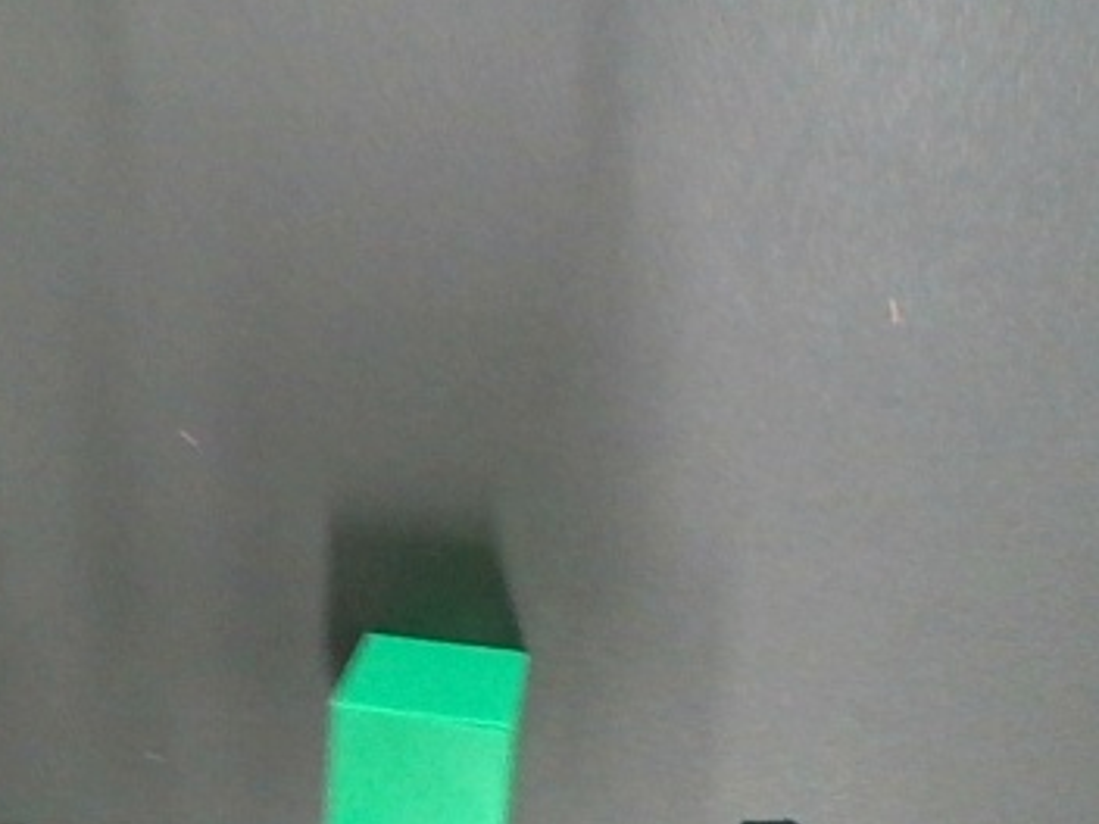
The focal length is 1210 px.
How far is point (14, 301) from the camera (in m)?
0.250
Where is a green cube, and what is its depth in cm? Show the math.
Position in the image: (426, 713)
Opposite edges: (333, 747), (513, 767)
Apparent span = √((513 - 333)² + (767 - 747)²) = 181 px
Actual span ≈ 3.4 cm
Distance = focal length × actual span / apparent span = 1210 × 3.4 / 181 = 22.7 cm
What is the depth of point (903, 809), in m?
0.254
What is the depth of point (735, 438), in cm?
23.9
